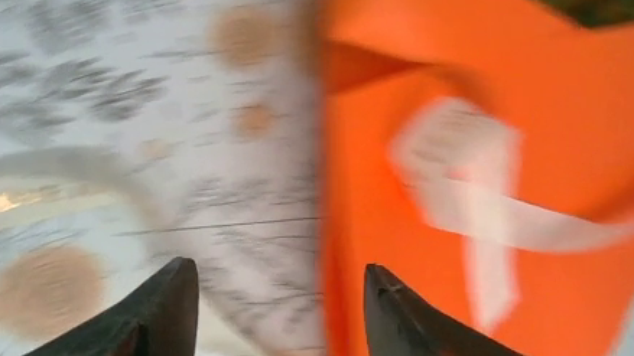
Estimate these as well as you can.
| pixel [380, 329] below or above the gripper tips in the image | below |
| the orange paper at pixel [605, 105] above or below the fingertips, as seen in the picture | above |
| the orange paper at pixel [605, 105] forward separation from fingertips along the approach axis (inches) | 5.6 |
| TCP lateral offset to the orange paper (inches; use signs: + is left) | -6.5 |
